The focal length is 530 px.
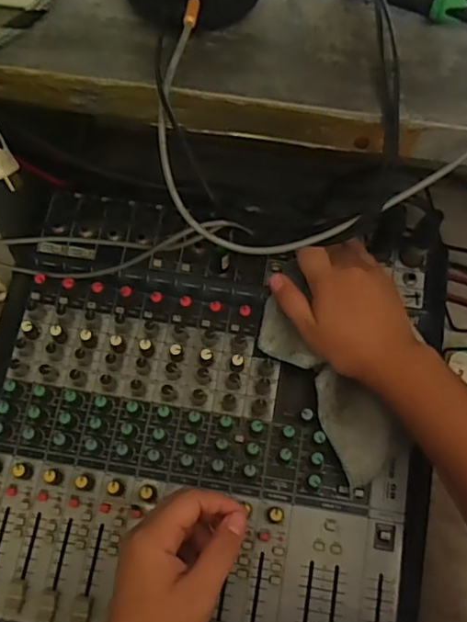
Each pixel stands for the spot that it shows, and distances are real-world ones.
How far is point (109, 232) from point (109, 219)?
0.014m

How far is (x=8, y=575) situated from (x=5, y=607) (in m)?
0.022

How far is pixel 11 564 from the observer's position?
1.222 ft

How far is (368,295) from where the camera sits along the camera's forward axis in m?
0.386

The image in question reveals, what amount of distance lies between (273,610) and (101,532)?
14.2cm

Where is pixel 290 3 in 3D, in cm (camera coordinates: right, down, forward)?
(3.8, -20.3, 39.6)

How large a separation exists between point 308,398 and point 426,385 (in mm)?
104

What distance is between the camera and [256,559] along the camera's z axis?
1.234 feet

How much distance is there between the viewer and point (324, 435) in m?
0.400

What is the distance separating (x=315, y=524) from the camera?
388 mm

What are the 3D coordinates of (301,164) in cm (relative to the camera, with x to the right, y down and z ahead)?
(7.8, -16.3, 64.5)

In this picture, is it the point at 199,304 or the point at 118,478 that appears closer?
the point at 118,478

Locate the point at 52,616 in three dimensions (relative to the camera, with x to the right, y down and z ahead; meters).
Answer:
(-0.131, 0.222, 0.355)

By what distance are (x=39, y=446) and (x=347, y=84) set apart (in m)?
0.337

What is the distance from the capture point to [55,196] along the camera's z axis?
49.7 centimetres

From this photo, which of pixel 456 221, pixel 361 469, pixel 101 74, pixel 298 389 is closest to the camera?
pixel 101 74

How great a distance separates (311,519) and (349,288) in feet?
0.578

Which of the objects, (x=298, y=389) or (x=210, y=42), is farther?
(x=298, y=389)

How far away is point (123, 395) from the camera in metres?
0.428

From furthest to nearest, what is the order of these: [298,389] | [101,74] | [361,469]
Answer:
[298,389] > [361,469] > [101,74]

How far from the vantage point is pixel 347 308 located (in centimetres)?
38.6

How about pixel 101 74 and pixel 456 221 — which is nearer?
pixel 101 74

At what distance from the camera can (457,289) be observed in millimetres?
594
